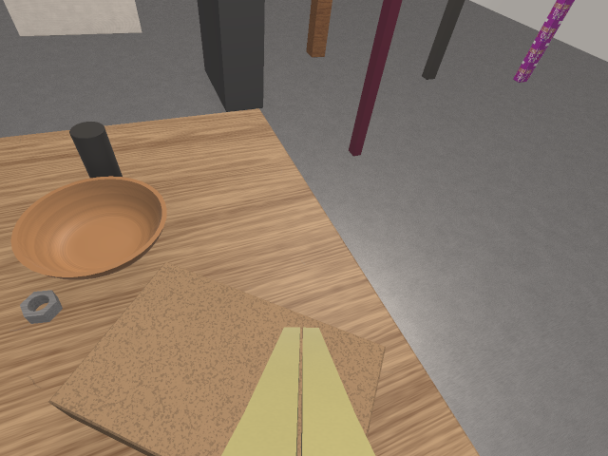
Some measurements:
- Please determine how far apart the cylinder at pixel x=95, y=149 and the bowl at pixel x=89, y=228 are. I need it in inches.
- ~2.1 inches
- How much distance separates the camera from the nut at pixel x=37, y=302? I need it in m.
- ~0.197 meters
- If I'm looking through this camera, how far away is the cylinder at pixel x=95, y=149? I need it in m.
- ~0.234 meters
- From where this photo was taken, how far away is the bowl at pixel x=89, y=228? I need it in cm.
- ~23.6 centimeters
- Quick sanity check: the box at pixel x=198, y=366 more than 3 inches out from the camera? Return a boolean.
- True
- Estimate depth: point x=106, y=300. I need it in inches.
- ~8.1 inches
